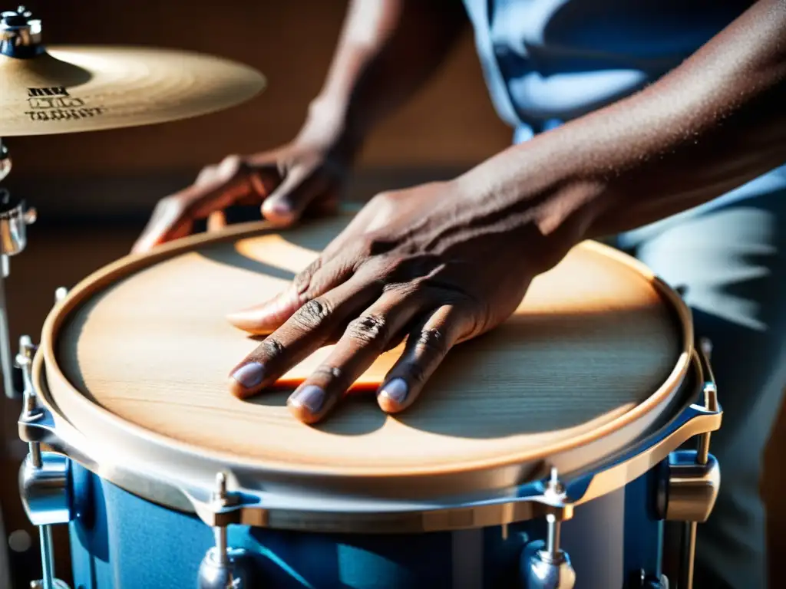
Give an estimate of the overall length of the drum head at (461, 413). Measure in inches. A rough figure will do. Answer in JSON. Answer: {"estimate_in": 13}
I want to know how far the drum head at (461, 413) is from the camera. Measure in inches. A rough figure will do. Answer in JSON. Answer: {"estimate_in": 27}
